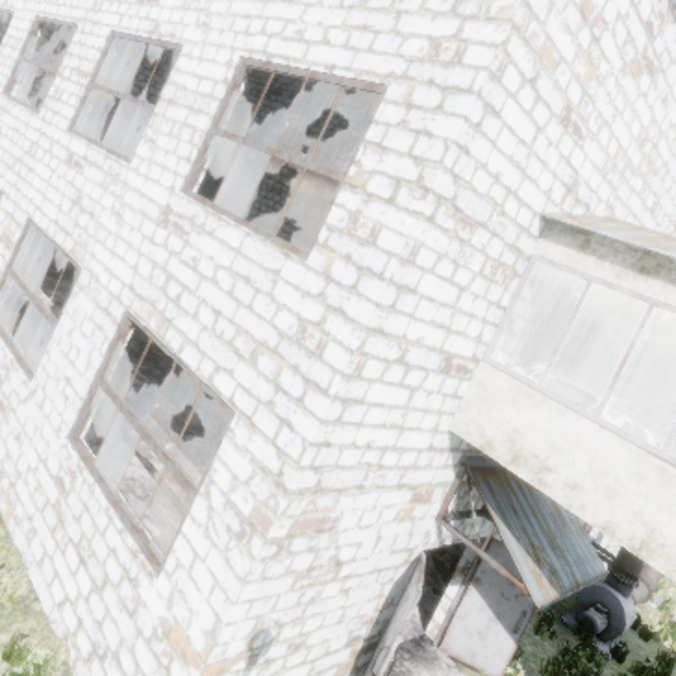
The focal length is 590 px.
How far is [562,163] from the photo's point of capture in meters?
7.21

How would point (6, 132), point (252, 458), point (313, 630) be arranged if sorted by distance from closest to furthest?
1. point (252, 458)
2. point (313, 630)
3. point (6, 132)

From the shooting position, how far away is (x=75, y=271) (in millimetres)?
22701

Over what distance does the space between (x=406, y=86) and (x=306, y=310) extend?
2618mm

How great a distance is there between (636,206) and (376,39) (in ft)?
18.0

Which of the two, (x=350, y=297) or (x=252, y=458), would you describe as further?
(x=252, y=458)

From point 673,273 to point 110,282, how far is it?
752 centimetres

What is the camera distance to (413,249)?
19.2ft

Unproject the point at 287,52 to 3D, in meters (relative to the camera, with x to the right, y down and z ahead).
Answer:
(-0.65, -3.74, 7.24)

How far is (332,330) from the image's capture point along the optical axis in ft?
20.1

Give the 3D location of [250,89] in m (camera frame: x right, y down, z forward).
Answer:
(-3.50, -10.02, 22.43)

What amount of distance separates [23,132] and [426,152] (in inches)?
412

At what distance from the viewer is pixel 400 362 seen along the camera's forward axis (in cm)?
660

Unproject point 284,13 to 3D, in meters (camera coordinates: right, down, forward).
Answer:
(-0.72, -4.40, 7.42)

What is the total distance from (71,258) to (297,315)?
17.9ft

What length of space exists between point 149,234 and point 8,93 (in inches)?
344

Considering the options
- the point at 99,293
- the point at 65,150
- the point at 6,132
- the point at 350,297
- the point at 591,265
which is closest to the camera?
the point at 350,297

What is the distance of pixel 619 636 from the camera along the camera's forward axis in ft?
54.7

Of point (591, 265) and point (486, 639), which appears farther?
point (486, 639)

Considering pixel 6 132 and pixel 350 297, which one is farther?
pixel 6 132

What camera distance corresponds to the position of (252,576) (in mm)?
6398

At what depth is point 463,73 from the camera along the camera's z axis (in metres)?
5.58

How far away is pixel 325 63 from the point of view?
267 inches
